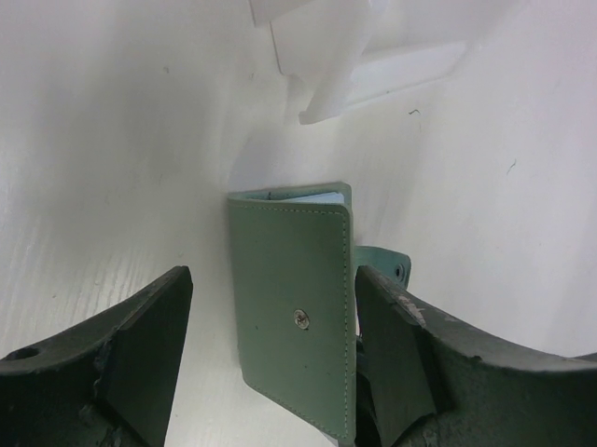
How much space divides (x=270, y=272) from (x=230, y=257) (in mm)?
33

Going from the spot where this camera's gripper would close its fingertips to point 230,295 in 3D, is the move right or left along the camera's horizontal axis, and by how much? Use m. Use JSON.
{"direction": "left", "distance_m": 0.027}

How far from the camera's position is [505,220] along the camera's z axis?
36.6 cm

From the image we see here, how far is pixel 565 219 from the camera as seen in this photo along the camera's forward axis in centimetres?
43.8

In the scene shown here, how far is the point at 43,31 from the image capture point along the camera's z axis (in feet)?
0.487

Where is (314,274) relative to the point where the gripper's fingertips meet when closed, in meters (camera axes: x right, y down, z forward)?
(0.016, 0.002, 0.020)

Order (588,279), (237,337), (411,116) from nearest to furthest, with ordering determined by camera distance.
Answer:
(237,337) < (411,116) < (588,279)

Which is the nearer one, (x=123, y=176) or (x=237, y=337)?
(x=123, y=176)

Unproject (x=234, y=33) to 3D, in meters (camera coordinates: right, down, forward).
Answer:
(-0.031, -0.092, 0.192)

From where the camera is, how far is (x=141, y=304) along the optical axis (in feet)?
0.334

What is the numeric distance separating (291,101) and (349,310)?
0.119m

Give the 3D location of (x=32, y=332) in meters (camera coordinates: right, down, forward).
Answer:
(-0.113, 0.047, 0.164)

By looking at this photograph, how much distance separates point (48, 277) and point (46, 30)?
0.325 feet

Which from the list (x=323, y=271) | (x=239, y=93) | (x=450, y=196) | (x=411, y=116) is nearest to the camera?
(x=323, y=271)

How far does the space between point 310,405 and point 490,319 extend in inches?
10.30

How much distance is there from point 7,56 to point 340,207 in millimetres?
136

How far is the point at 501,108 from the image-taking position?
33.2 centimetres

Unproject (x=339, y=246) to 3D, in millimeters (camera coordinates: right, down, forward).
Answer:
(15, 9, 155)

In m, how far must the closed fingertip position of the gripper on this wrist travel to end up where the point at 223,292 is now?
0.075

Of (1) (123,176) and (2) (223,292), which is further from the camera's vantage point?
(2) (223,292)

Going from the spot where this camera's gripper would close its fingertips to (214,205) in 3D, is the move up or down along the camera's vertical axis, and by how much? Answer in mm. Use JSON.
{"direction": "up", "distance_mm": 28}

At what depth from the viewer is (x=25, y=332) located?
0.533 feet

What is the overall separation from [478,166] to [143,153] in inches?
10.29

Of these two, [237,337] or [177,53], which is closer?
[177,53]

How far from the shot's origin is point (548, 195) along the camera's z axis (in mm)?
406

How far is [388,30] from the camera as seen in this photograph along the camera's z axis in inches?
9.76

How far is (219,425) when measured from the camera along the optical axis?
0.228 meters
